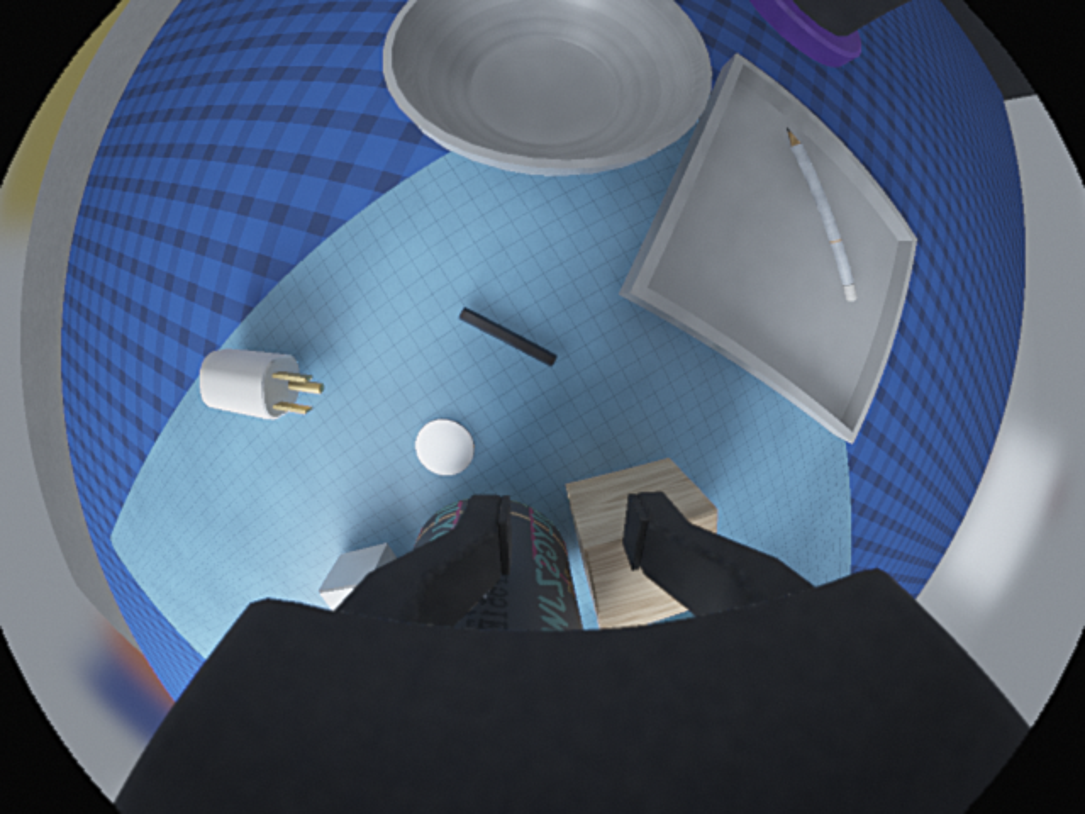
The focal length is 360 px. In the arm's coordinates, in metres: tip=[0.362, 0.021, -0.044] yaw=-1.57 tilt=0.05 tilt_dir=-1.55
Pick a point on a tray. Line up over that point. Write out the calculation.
Tray: at (777, 251)
Where the gripper would land: (552, 457)
Offset right in the image ≈ 0.105 m
Offset up in the image ≈ 0.097 m
Image right, in the arm's axes = (cos(yaw), sin(yaw)) = (cos(-1.57), sin(-1.57)) = (0.001, -1.000)
Image up, in the arm's axes = (-sin(yaw), cos(yaw)) = (1.000, 0.001)
Move = offset right · image right + offset up · image up = 0.105 · (0.001, -1.000) + 0.097 · (1.000, 0.001) = (0.097, -0.105) m
Goal = tip + move = (0.362, 0.021) + (0.097, -0.105) = (0.459, -0.084) m
Distance to move = √(0.097² + (-0.105)²) = 0.143 m
Lined up before moving (within 0.02 m)? 0.143 ≥ 0.02, so no
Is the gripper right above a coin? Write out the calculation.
Coin: at (445, 446)
Where the gripper would land: (552, 457)
Offset right in the image ≈ -0.045 m
Offset up in the image ≈ 0.006 m
Image right, in the arm's axes = (cos(yaw), sin(yaw)) = (cos(-1.57), sin(-1.57)) = (0.001, -1.000)
Image up, in the arm's axes = (-sin(yaw), cos(yaw)) = (1.000, 0.001)
Move = offset right · image right + offset up · image up = -0.045 · (0.001, -1.000) + 0.006 · (1.000, 0.001) = (0.006, 0.045) m
Goal = tip + move = (0.362, 0.021) + (0.006, 0.045) = (0.368, 0.066) m
Distance to move = √(0.006² + 0.045²) = 0.045 m
Lined up (within 0.02 m)? 0.045 ≥ 0.02, so no
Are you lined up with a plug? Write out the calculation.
Plug: at (255, 384)
Where the gripper would land: (552, 457)
Offset right in the image ≈ -0.117 m
Offset up in the image ≈ 0.040 m
Image right, in the arm's axes = (cos(yaw), sin(yaw)) = (cos(-1.57), sin(-1.57)) = (0.001, -1.000)
Image up, in the arm's axes = (-sin(yaw), cos(yaw)) = (1.000, 0.001)
Move = offset right · image right + offset up · image up = -0.117 · (0.001, -1.000) + 0.040 · (1.000, 0.001) = (0.040, 0.117) m
Goal = tip + move = (0.362, 0.021) + (0.040, 0.117) = (0.402, 0.138) m
Distance to move = √(0.040² + 0.117²) = 0.124 m
Lined up (within 0.02 m)? 0.124 ≥ 0.02, so no
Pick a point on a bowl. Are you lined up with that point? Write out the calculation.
Bowl: at (548, 80)
Where the gripper would land: (552, 457)
Offset right in the image ≈ -0.003 m
Offset up in the image ≈ 0.164 m
Image right, in the arm's axes = (cos(yaw), sin(yaw)) = (cos(-1.57), sin(-1.57)) = (0.001, -1.000)
Image up, in the arm's axes = (-sin(yaw), cos(yaw)) = (1.000, 0.001)
Move = offset right · image right + offset up · image up = -0.003 · (0.001, -1.000) + 0.164 · (1.000, 0.001) = (0.164, 0.003) m
Goal = tip + move = (0.362, 0.021) + (0.164, 0.003) = (0.526, 0.024) m
Distance to move = √(0.164² + 0.003²) = 0.164 m
Lined up (within 0.02 m)? 0.164 ≥ 0.02, so no
